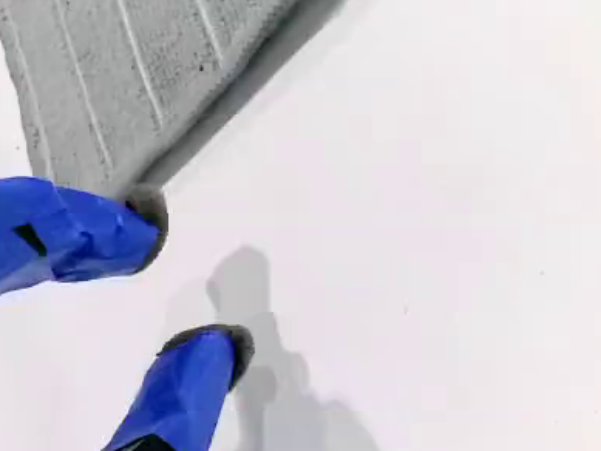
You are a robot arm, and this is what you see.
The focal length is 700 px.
Given the spot at pixel (331, 116) and the spot at pixel (454, 139), the farther one from the lens is the spot at pixel (331, 116).
The spot at pixel (271, 25) is at a depth of 16 centimetres.
The range from the camera to the spot at pixel (533, 400) is 11 centimetres.
The depth of the spot at pixel (396, 436) is 13 centimetres.
The distance from the spot at pixel (331, 116) to the spot at pixel (521, 102) is 4 centimetres.
The distance between the lens and the spot at pixel (371, 233) is 14 centimetres.
In this image, the depth of the spot at pixel (521, 102) is roughly 12 centimetres.
